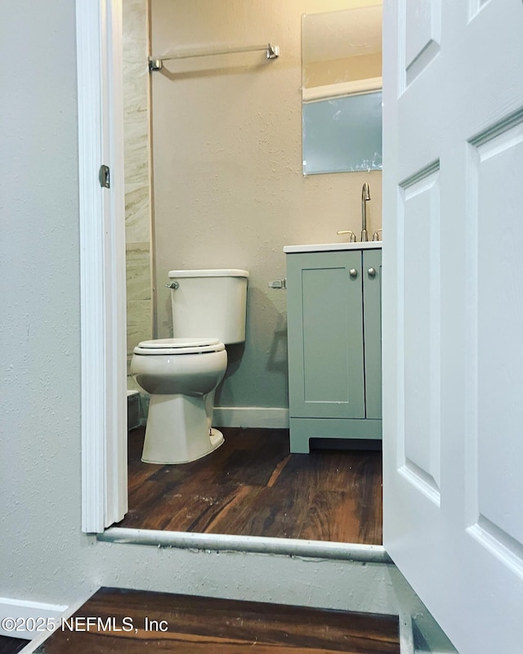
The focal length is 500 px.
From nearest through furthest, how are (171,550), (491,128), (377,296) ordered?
(491,128)
(171,550)
(377,296)

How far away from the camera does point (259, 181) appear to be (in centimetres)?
250

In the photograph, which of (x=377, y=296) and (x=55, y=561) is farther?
(x=377, y=296)

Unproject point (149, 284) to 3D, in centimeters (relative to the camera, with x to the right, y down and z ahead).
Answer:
(-59, -23, 261)

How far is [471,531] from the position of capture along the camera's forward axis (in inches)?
29.4

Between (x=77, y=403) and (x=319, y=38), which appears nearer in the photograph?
(x=77, y=403)

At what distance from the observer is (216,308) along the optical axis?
7.60 ft

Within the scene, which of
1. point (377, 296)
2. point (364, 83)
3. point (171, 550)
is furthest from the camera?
point (364, 83)

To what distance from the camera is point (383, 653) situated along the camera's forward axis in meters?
0.96

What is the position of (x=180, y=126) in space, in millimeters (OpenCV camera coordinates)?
(-424, -1046, 2586)

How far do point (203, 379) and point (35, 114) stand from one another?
105cm

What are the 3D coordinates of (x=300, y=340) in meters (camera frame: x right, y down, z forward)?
(0.16, 0.06, 2.05)

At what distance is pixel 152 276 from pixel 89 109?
143 cm

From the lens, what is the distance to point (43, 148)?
1282 millimetres

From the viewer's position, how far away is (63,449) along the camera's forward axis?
128 centimetres

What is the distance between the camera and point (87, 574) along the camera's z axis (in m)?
1.27

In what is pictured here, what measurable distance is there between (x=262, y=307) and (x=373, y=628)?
1659 millimetres

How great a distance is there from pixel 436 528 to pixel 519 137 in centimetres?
63

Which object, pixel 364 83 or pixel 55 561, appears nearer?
pixel 55 561

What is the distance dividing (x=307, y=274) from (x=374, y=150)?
78cm

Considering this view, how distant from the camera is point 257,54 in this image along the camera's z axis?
8.11ft

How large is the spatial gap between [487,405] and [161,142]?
7.70ft

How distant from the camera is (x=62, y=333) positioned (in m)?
1.27
